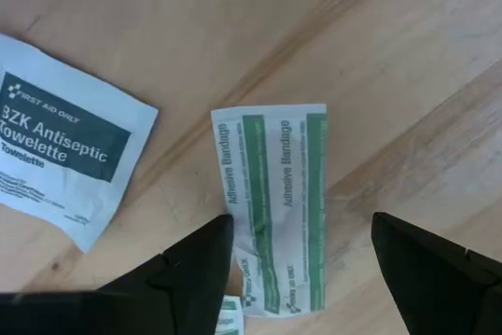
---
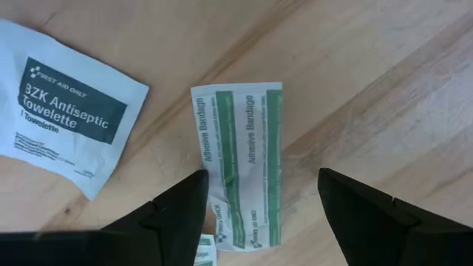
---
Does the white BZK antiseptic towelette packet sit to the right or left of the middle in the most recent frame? left
